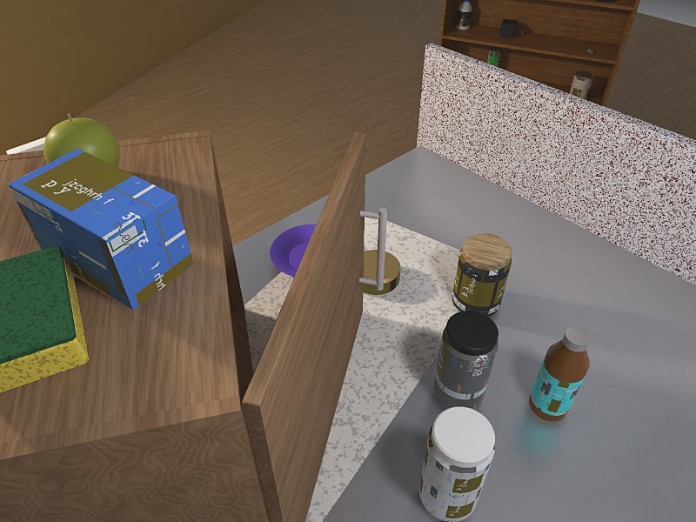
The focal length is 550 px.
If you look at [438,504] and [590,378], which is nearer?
[438,504]

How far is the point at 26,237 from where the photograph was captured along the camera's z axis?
1.774 ft

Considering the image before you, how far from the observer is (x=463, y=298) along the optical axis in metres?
0.881

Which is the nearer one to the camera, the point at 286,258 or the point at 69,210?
the point at 69,210

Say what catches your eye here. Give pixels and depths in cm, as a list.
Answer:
- box [106, 224]: 42.9 cm
- jar [465, 359]: 68.5 cm

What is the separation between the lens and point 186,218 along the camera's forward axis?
1.843 ft

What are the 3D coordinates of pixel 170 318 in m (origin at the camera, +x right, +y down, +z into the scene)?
(-0.149, 0.048, 0.462)

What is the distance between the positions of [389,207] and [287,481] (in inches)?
27.03

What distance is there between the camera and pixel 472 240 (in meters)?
0.856

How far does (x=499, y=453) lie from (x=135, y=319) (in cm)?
50.4

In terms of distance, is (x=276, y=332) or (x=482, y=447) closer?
(x=276, y=332)

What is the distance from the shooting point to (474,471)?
0.576 meters

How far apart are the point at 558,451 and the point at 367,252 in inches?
16.98

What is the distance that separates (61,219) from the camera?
44.5 cm

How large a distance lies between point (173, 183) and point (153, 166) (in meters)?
0.045

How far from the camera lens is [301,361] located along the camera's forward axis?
0.514 metres

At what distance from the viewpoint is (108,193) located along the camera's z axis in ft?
1.507

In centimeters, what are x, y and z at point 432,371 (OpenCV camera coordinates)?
(12.6, 16.4, 82.5)
